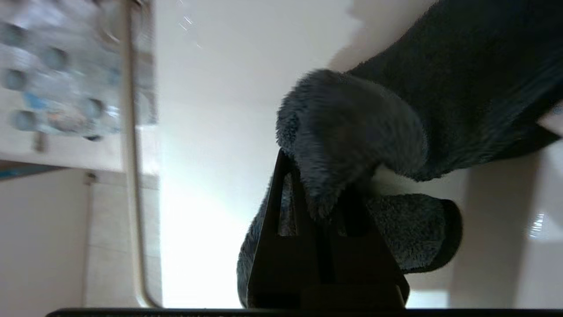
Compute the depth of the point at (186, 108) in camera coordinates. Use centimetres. about 21.2 cm
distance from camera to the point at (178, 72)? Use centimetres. about 21.0 cm
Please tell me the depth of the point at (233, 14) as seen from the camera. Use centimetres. about 19.8 cm
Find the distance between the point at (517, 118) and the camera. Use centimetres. about 12.7 cm
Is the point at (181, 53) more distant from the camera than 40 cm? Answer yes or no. no
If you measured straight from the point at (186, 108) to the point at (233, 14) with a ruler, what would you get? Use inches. about 3.0 in
